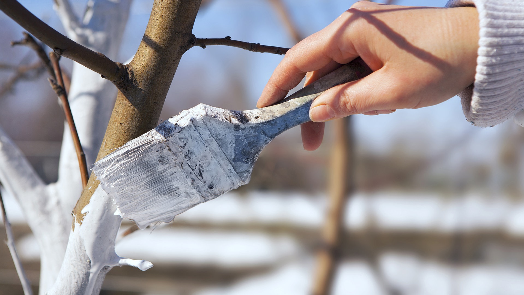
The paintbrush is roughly 0.057 m across.
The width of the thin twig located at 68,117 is 0.006 m.
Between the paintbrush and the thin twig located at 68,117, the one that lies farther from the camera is the thin twig.
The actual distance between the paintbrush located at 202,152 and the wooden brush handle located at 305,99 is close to 0.077 m.
